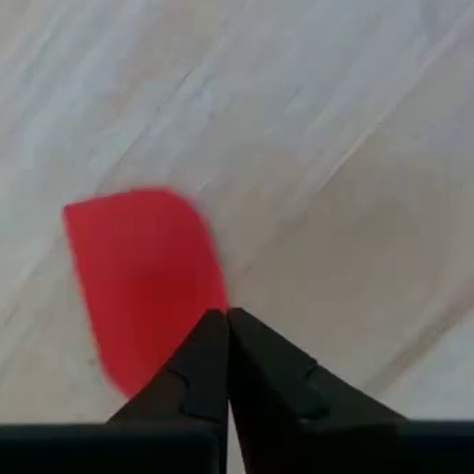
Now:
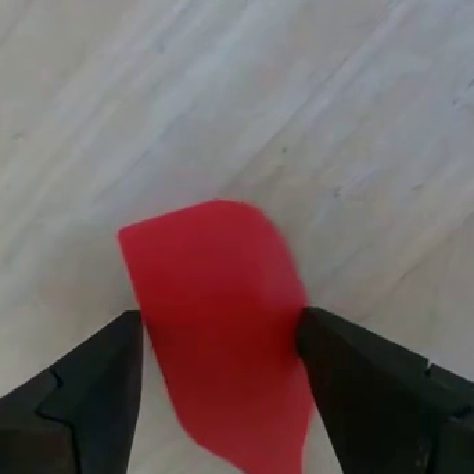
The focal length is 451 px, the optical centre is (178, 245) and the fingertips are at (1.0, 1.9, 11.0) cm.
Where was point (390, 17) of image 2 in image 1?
[224, 34]
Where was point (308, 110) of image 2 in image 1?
[155, 127]
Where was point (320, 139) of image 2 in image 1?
[167, 152]
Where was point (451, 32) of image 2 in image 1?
[272, 52]
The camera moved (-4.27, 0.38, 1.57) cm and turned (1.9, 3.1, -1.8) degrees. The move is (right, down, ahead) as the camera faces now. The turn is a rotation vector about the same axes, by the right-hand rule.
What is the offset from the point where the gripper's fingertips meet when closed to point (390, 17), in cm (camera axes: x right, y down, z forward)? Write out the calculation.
Match in image 1: (224, 34)
Lens distortion: small
Corrected for the turn = (224, 34) rotated by (-1.9, -3.1, 1.8) degrees = (205, 54)
Shift in x = 205 - 390 = -185 px
Pixels from centre = 205 - 178 = 27 px
Depth = (focal length · move right - pixels from centre · move ahead) / shift = (451 · (-4.27) - 27 · 1.57) / (-185) = (-1925.77 - 42.39) / (-185) = -1968.16 / (-185) = 10.6 cm
Right of the camera = (x - centre x) · depth / focal length = (390 - 178) · 10.6 / 451 = 5.0 cm
Down from the camera = (y - centre y) · depth / focal length = (17 - 245) · 10.6 / 451 = -5.4 cm
From the fingertips = (right, down, depth) - fingertips = (5.0, -5.4, 10.6) - (1.0, 1.9, 11.0) = (4.0, -7.3, -0.4) cm
If I closed now, would that point be between the fingertips? no
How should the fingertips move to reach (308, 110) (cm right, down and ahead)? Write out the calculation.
Match in image 1: (155, 127)
Lens distortion: small
Corrected for the turn = (155, 127) rotated by (-1.9, -3.1, 1.8) degrees = (134, 141)
Shift in x = 134 - 308 = -174 px
Pixels from centre = 134 - 178 = -44 px
Depth = (focal length · move right - pixels from centre · move ahead) / shift = (451 · (-4.27) - (-44) · 1.57) / (-174) = (-1925.77 - (-69.08)) / (-174) = -1856.69 / (-174) = 10.7 cm
Right of the camera = (x - centre x) · depth / focal length = (308 - 178) · 10.7 / 451 = 3.1 cm
Down from the camera = (y - centre y) · depth / focal length = (110 - 245) · 10.7 / 451 = -3.2 cm
From the fingertips = (right, down, depth) - fingertips = (3.1, -3.2, 10.7) - (1.0, 1.9, 11.0) = (2.1, -5.1, -0.3) cm
If I closed now, would that point be between the fingertips? no
